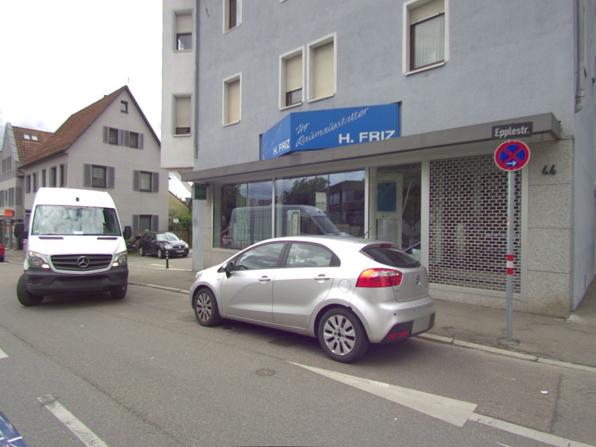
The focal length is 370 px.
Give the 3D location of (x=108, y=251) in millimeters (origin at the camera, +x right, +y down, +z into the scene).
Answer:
(-3933, 569, 7521)

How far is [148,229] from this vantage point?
89.0 ft

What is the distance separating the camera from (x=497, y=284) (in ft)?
23.7

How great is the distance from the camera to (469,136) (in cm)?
652

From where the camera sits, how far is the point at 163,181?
1105 inches

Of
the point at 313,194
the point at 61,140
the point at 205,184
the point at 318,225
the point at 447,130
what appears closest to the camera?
the point at 447,130

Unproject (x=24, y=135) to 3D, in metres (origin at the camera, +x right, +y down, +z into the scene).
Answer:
(-27.16, -8.49, 35.51)

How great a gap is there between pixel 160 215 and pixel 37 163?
963cm

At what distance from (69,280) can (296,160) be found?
5516 mm

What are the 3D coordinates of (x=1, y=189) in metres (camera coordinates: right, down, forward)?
(-30.25, -3.41, 36.39)

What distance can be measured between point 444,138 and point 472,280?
2707 mm

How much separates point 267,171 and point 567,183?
21.1ft

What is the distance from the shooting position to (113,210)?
8.88m

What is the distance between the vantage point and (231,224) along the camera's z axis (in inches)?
624

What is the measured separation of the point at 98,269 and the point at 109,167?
2026 cm

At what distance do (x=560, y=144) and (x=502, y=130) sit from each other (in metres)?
2.00

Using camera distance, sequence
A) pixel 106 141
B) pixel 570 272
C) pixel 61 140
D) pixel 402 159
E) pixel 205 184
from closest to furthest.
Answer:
pixel 570 272
pixel 402 159
pixel 205 184
pixel 106 141
pixel 61 140

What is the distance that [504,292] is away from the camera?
274 inches

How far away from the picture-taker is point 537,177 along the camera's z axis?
322 inches

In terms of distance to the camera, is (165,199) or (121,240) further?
(165,199)

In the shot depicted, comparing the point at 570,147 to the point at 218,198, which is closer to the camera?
the point at 570,147

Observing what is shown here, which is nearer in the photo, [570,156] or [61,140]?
[570,156]

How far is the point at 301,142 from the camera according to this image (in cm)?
888
